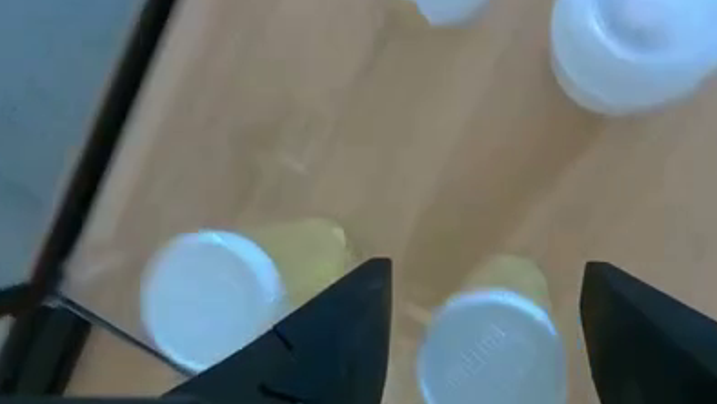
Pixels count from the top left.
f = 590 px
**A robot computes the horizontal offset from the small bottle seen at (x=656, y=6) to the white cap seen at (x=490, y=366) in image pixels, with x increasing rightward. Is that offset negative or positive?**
negative

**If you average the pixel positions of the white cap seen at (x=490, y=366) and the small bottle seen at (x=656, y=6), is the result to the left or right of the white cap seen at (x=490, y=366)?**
right

